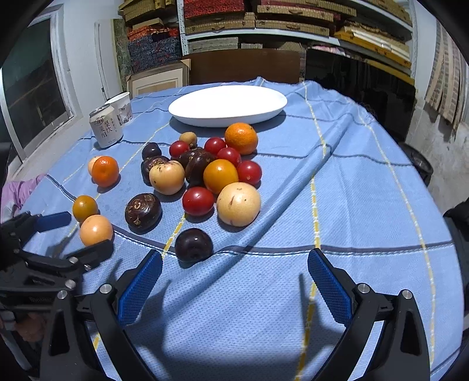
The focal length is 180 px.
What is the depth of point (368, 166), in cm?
22.3
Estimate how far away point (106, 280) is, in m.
0.132
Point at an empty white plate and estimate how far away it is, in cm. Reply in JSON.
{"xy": [227, 103], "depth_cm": 39.9}
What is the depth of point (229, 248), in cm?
14.1
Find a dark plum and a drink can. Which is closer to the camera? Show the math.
Dark plum: pixel (193, 244), depth ≈ 13.6 cm
Drink can: pixel (105, 125), depth ≈ 28.2 cm
Depths: 13.6 < 28.2
Answer: dark plum
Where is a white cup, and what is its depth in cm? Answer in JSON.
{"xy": [121, 107], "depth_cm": 34.2}
